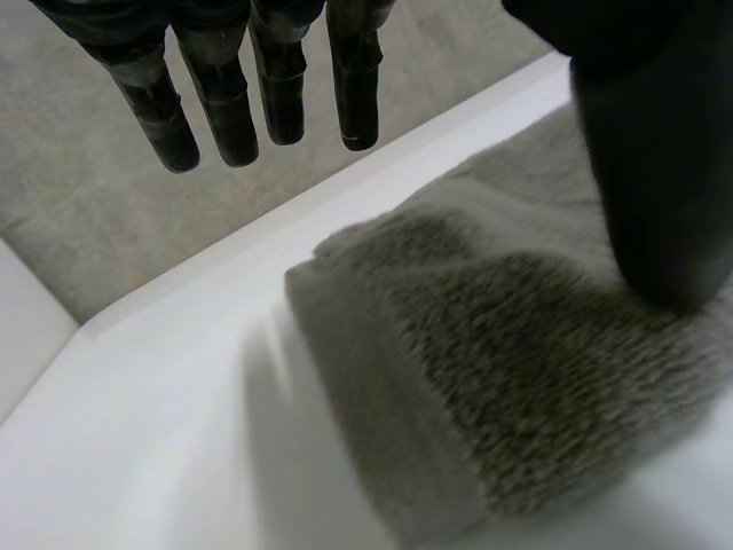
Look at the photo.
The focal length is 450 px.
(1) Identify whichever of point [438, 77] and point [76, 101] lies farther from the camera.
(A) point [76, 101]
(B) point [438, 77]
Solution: B
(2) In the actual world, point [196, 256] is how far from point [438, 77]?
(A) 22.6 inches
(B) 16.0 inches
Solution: B
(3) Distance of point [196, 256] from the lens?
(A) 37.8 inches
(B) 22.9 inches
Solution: B
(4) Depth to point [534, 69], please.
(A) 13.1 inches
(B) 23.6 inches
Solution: B
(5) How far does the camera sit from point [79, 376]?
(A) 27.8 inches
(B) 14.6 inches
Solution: B
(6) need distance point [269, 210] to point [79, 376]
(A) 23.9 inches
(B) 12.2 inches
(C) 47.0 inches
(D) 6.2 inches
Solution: B
